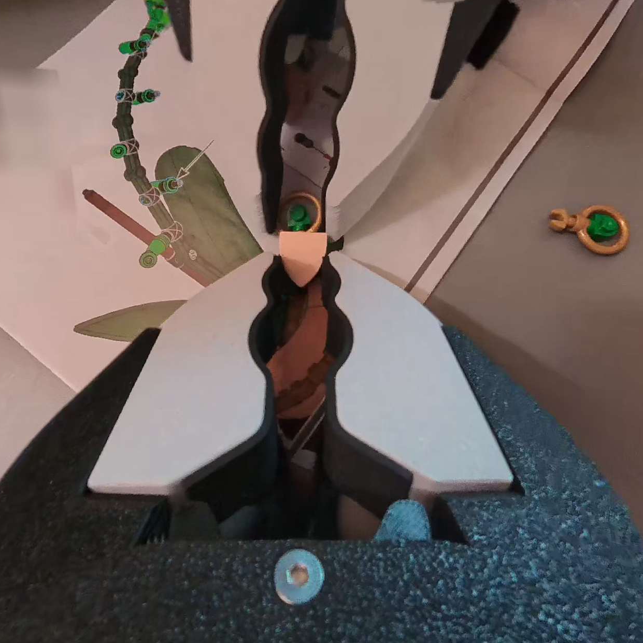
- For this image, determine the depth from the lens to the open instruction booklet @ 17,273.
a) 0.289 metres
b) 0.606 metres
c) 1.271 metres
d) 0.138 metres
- d
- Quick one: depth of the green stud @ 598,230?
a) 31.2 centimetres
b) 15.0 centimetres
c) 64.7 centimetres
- b
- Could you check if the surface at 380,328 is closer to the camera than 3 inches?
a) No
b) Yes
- a
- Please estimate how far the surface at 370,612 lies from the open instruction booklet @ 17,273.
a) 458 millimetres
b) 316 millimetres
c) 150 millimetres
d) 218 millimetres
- c
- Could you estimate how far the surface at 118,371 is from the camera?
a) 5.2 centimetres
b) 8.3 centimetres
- b
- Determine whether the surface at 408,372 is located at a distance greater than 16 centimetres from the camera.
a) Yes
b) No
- b
